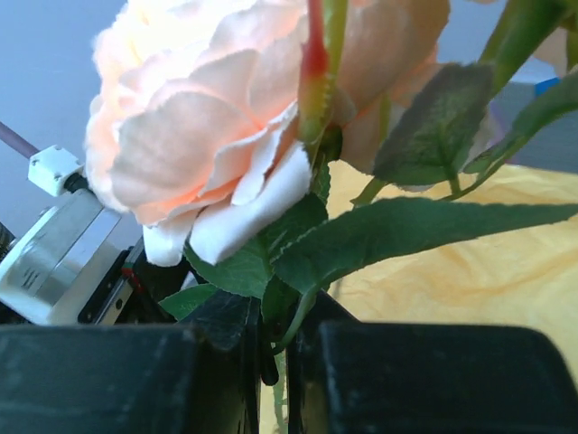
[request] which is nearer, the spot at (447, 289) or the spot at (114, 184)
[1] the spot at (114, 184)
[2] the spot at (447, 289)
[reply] [1]
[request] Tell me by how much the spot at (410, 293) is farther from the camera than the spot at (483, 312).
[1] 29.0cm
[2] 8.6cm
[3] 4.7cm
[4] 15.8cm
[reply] [2]
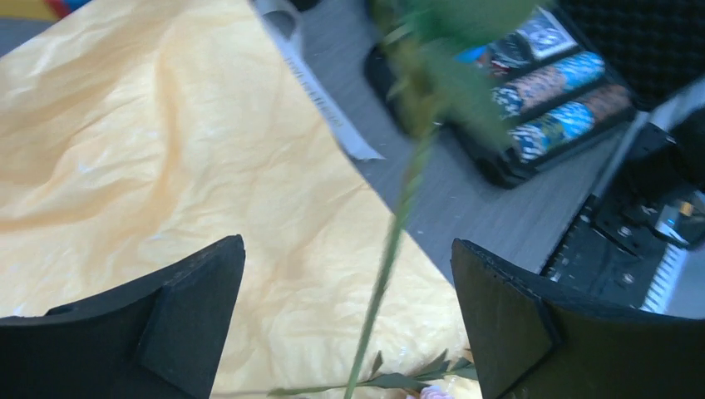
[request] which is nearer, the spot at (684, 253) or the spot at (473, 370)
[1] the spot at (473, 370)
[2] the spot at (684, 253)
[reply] [1]
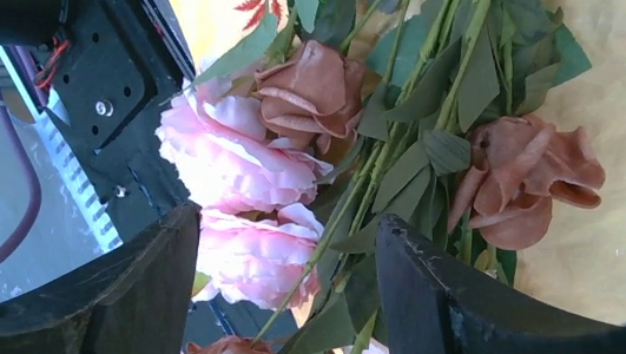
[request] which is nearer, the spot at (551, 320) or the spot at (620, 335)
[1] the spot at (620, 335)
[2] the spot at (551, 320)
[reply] [1]
